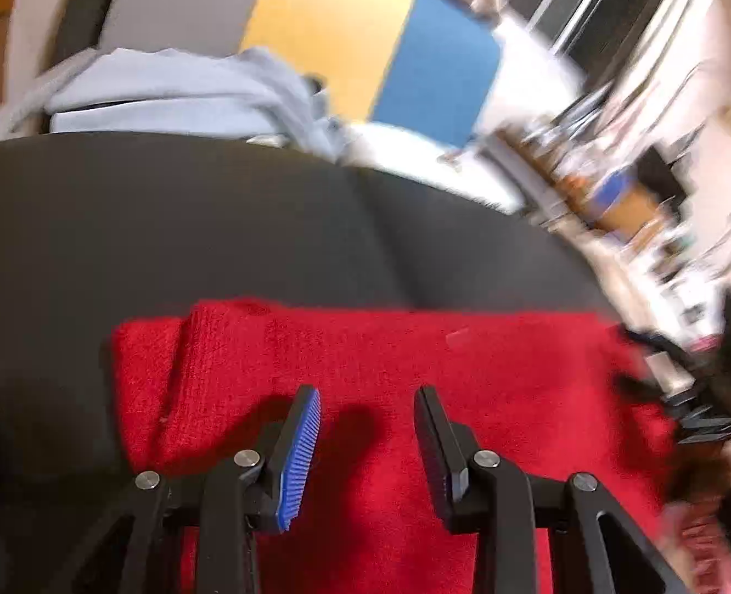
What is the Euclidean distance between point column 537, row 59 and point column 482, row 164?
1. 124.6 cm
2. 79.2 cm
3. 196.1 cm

2

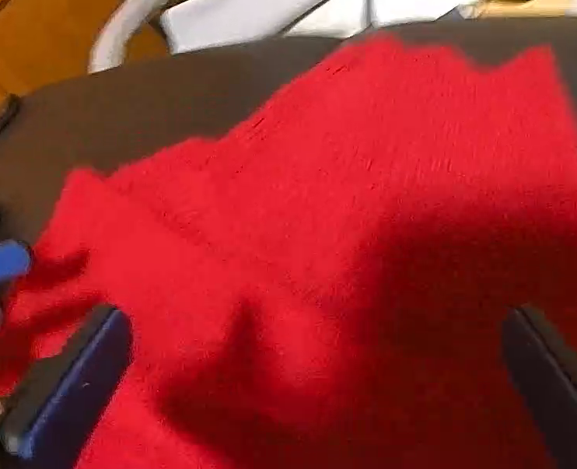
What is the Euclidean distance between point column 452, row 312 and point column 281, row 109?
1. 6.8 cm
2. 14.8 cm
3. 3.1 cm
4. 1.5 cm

2

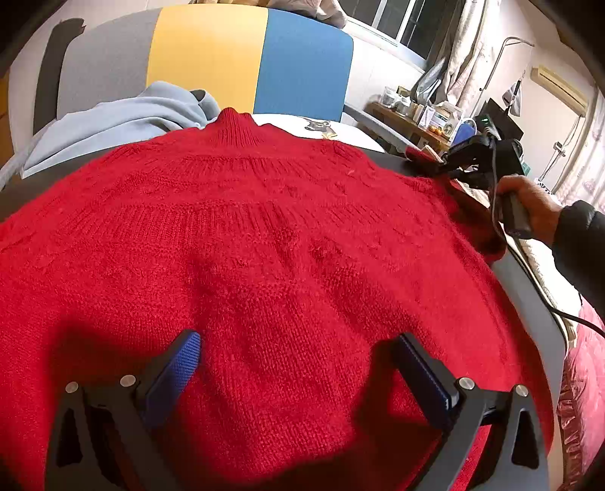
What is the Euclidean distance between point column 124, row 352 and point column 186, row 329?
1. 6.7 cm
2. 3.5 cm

2

